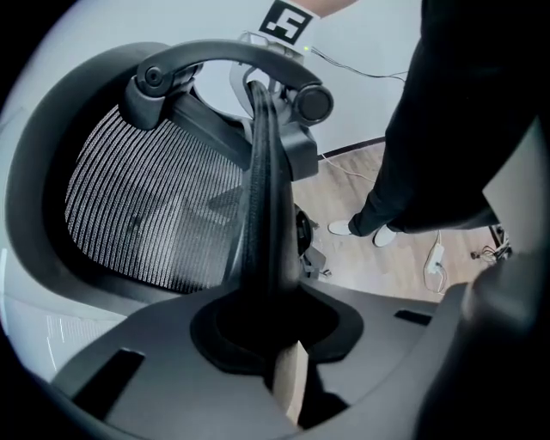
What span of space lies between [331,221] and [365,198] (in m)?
0.360

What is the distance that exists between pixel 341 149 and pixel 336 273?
1.146 meters

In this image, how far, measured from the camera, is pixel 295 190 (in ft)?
4.008

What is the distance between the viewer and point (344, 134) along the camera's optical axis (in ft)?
3.184

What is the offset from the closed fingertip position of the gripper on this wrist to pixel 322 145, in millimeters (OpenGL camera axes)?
(436, 740, -966)

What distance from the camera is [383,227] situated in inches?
31.35

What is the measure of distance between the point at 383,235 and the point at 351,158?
2.579 ft

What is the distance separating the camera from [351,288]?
79.1 centimetres

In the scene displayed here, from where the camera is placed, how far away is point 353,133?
955mm

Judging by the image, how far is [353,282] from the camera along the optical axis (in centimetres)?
80.0

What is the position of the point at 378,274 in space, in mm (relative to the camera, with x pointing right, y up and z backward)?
(743, -400, -745)

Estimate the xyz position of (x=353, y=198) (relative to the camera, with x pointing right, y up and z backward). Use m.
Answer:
(0.659, 0.169, -0.986)

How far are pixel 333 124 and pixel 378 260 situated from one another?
113.1 centimetres

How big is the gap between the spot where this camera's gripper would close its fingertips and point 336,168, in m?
1.289

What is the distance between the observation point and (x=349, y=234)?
0.897 meters

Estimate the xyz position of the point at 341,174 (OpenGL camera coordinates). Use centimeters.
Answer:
(61.6, 41.1, -109.2)

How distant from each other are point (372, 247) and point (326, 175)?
0.748 meters

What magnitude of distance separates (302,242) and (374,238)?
79.8 centimetres

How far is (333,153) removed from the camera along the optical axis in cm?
115.8

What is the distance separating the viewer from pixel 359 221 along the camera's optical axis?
0.739 m
